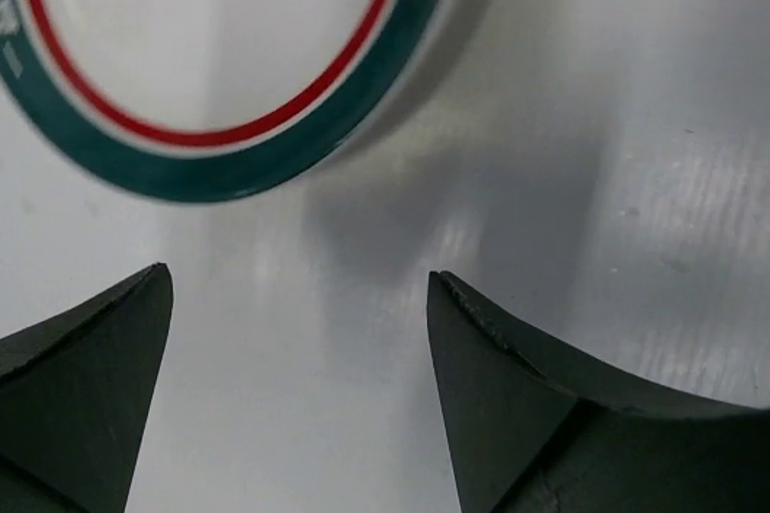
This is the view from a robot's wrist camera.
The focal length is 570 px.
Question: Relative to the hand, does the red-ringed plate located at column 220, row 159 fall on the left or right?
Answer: Left

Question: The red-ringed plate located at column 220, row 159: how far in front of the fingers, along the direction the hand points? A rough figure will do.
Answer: About 6 cm

